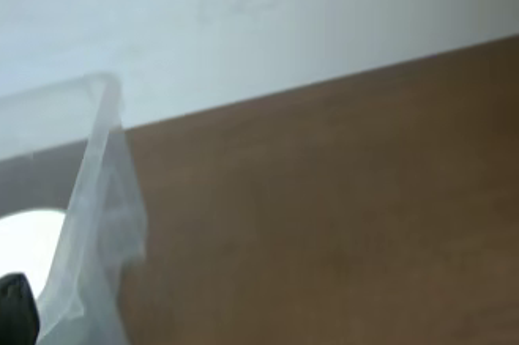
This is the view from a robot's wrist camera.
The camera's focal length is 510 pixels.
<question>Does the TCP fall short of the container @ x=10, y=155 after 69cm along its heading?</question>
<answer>no</answer>
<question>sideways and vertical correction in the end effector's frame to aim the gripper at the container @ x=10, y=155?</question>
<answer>left by 23.8cm and down by 14.7cm</answer>
